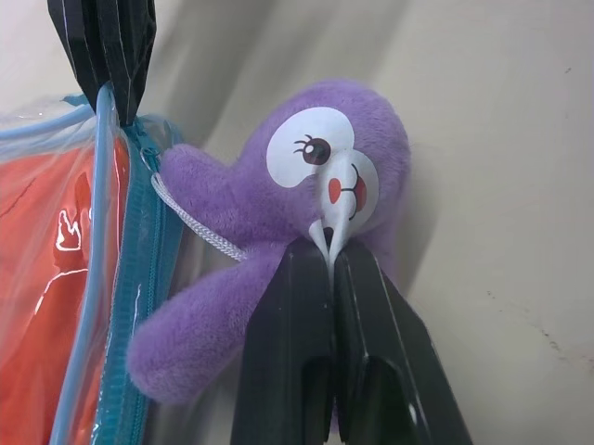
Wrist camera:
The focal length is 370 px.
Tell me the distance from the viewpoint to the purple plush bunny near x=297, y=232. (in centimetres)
9.6 cm
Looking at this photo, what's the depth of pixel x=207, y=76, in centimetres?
19.9 cm
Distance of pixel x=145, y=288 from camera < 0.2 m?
Yes
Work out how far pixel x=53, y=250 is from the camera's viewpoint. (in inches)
5.4 in
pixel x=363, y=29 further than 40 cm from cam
No
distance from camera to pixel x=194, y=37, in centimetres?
21.3 cm
